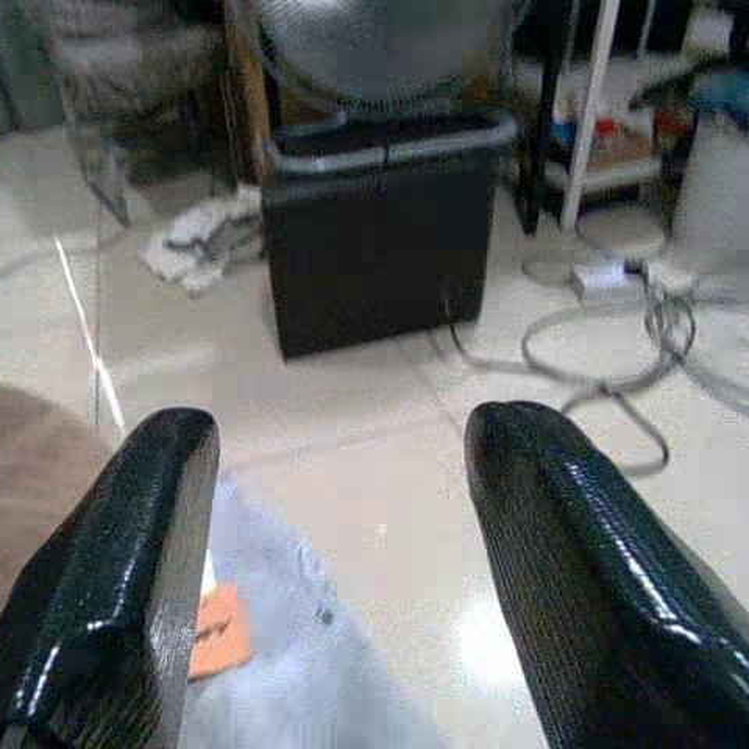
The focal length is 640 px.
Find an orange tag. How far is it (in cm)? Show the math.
Pixel: (222, 648)
Endpoints: (220, 585), (220, 673)
Apparent size = 673 - 585 = 88 px
Actual size ≈ 4.9 cm
Distance = focal length * actual size / apparent size = 640 * 4.9 / 88 = 35.6 cm
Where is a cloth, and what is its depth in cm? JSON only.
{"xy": [312, 690], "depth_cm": 32.2}
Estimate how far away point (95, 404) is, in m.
1.071
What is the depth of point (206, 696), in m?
0.311
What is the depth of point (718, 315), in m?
1.105
